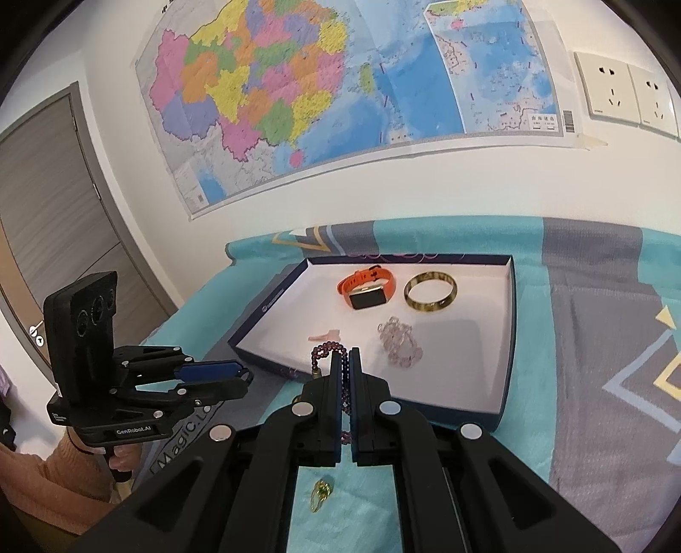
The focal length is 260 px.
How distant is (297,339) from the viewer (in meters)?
0.30

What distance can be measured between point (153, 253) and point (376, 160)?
1377 mm

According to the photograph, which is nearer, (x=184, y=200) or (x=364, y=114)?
(x=364, y=114)

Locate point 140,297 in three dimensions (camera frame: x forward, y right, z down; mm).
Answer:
(1118, -1109, 25)

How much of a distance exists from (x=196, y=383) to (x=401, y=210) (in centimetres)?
34.9

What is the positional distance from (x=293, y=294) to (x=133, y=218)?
1.32 m

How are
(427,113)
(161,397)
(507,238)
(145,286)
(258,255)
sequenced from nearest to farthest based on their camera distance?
(161,397), (427,113), (507,238), (258,255), (145,286)

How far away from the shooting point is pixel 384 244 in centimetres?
40.1

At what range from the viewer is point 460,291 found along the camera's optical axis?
0.27m

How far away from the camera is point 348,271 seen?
0.37m

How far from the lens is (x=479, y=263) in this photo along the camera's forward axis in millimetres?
268

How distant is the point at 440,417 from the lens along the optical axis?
163 mm

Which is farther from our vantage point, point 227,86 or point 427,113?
point 227,86

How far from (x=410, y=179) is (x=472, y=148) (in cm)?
10.2

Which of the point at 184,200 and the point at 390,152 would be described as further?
the point at 184,200

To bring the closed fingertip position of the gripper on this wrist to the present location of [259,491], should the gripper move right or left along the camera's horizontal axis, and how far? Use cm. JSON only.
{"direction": "left", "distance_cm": 2.0}

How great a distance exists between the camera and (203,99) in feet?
1.27

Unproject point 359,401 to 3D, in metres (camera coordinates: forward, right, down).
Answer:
(0.082, 0.006, 0.036)

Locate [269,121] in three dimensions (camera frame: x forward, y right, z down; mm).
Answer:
(373, -128, -301)

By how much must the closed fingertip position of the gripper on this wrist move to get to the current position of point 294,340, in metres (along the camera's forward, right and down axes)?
(0.176, -0.059, 0.019)

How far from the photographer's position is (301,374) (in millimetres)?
227

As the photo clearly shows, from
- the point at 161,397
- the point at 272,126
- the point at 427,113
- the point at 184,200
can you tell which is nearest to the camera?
the point at 161,397

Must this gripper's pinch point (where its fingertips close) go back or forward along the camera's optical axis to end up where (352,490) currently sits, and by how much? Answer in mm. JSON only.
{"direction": "forward", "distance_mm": 21}

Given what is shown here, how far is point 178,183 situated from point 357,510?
0.85 m

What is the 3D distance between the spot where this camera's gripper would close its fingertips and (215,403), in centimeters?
10.8

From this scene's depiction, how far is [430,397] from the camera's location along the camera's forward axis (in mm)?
190

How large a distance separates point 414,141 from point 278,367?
0.32m
